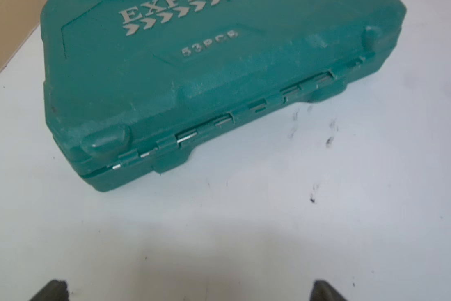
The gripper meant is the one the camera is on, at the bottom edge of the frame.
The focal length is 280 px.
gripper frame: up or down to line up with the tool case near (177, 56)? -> up
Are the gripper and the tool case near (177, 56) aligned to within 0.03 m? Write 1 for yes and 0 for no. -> 0
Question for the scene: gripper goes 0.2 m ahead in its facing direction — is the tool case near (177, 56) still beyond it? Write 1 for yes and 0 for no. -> 0
